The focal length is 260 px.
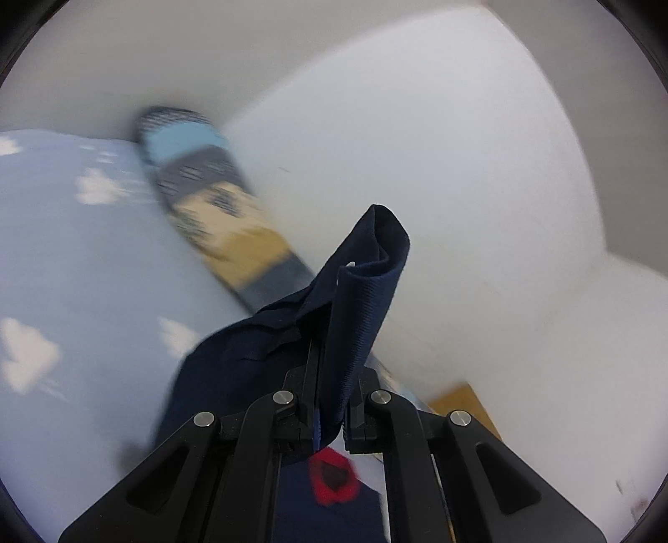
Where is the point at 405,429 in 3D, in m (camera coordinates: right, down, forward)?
(0.020, 0.041, 0.061)

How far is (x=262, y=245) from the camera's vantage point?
2.259ft

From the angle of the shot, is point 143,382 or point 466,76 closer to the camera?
point 143,382

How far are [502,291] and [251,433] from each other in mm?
1477

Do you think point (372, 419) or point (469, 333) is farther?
point (469, 333)

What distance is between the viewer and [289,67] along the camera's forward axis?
32.19 inches

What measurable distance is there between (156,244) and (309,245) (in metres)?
0.74

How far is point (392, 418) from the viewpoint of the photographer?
6.6 centimetres

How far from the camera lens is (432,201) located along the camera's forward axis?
3.509 ft

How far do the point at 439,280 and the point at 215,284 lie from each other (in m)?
1.00

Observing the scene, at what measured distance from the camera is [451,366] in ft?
4.42

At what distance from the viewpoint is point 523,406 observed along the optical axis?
1484 millimetres

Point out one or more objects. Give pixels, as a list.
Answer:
- sleeve cuff [363, 293]

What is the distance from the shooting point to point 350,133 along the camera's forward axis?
0.99 m

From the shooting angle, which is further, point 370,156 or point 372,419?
point 370,156

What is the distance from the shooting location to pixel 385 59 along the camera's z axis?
33.60 inches

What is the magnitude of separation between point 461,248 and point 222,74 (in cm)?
125.4

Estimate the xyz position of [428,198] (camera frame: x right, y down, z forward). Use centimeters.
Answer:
(43.3, -36.4, 106.5)
